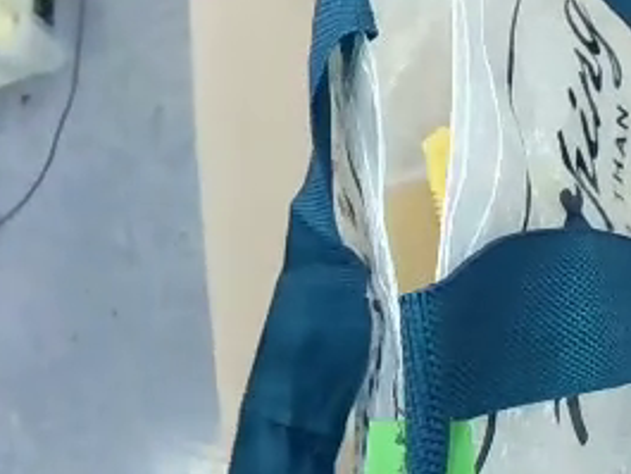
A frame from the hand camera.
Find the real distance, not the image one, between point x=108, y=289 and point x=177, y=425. About 0.29 m apart.
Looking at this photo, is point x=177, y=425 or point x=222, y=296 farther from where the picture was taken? Point x=177, y=425 sits farther back.
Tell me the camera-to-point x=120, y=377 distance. I'd estimate 1.57 m.
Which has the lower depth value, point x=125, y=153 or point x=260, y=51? I'd say point x=260, y=51.
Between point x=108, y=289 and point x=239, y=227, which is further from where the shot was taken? Point x=108, y=289, by depth.
